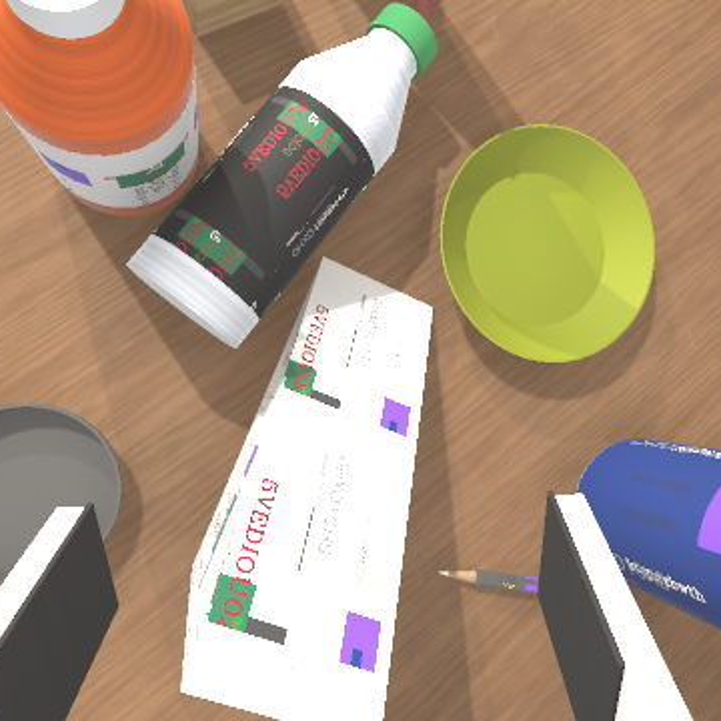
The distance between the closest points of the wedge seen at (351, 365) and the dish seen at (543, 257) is 1.7 cm.
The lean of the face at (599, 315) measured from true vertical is 51 deg.
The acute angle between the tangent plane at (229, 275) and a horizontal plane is 17 deg.
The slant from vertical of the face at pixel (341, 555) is 52 deg.
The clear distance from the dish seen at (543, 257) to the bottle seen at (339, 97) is 3.2 cm.
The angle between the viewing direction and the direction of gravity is 13 deg.
